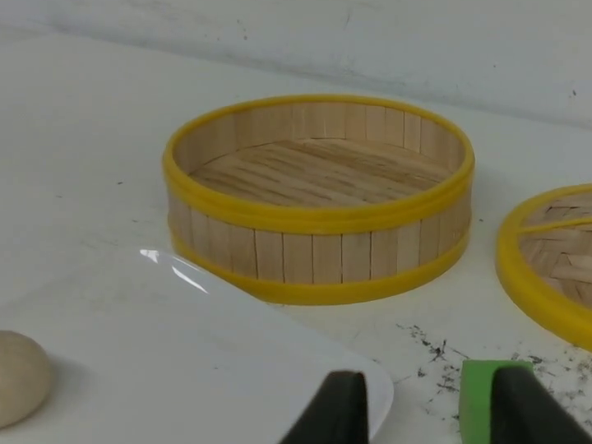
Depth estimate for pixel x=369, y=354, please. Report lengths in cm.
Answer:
Approx. 42.8 centimeters.
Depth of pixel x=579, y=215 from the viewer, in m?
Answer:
Approx. 0.502 meters.
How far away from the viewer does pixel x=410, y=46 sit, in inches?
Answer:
Approx. 31.6 inches.
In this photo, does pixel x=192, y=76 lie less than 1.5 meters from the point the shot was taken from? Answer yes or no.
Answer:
Yes.
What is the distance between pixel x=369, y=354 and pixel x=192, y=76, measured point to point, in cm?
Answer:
Approx. 55.7 centimeters.
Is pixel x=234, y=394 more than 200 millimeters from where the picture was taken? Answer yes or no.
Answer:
Yes.
